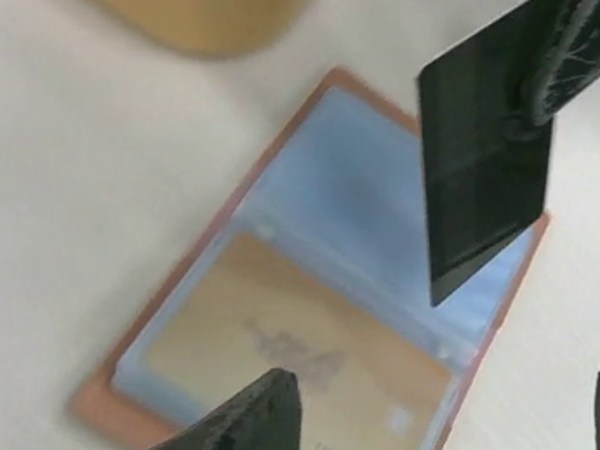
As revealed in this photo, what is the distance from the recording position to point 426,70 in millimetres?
163

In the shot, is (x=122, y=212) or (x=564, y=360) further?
(x=564, y=360)

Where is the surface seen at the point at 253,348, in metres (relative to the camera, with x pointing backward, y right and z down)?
(-0.231, -0.013, 0.037)

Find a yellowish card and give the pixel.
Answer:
[287,357]

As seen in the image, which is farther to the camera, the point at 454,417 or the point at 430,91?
the point at 454,417

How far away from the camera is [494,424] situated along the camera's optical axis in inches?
10.07

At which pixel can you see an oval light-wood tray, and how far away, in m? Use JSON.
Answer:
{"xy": [176, 18], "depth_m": 0.262}

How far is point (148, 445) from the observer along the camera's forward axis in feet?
0.72

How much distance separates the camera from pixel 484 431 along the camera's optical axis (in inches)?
9.98

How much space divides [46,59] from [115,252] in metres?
0.07

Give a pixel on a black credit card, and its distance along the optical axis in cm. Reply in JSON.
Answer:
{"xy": [486, 167], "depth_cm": 19.5}

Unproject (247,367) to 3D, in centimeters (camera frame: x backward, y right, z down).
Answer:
(-22.8, -1.5, 4.3)

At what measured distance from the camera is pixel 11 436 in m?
0.22

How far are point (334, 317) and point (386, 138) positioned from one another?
7.7 cm

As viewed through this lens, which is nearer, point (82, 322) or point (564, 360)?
point (82, 322)

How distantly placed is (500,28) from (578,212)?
0.16m

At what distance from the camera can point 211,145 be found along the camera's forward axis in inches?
10.67

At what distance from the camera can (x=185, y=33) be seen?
10.58 inches

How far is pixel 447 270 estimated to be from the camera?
21.3 centimetres
